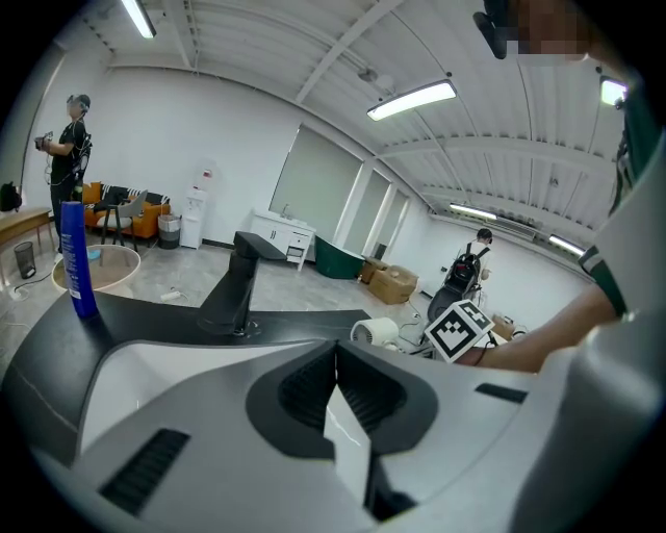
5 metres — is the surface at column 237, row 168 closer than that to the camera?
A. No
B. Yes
B
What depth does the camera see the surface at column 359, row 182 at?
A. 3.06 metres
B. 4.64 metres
A
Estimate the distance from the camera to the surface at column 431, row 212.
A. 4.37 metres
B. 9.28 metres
A
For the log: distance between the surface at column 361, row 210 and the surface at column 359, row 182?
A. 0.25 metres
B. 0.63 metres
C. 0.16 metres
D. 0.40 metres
B
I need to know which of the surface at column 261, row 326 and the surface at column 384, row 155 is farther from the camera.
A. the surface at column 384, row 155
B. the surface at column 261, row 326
A
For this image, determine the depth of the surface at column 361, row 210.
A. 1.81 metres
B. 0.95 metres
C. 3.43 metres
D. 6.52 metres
C
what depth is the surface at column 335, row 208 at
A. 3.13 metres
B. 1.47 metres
A
